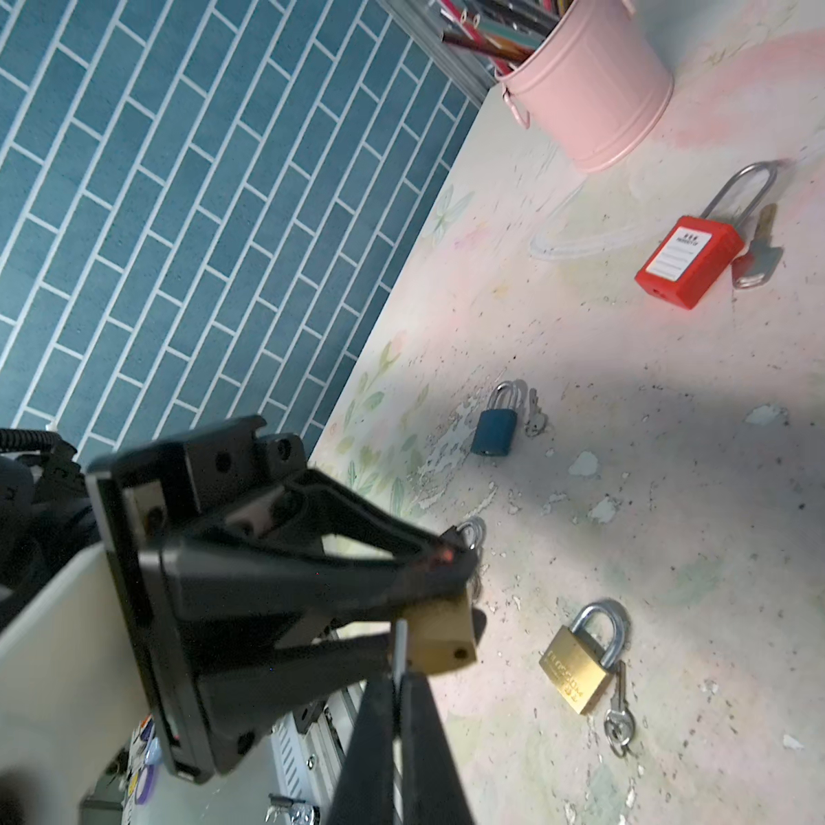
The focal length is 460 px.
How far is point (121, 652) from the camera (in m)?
0.136
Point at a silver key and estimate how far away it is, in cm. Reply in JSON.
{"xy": [617, 717], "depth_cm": 23.6}
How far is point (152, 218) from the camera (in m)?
0.642
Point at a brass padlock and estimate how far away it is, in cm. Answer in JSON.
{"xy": [580, 663], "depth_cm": 25.3}
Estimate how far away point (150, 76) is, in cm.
60.6
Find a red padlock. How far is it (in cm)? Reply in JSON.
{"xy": [699, 247], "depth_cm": 28.1}
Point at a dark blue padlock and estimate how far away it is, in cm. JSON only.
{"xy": [493, 436], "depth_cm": 38.0}
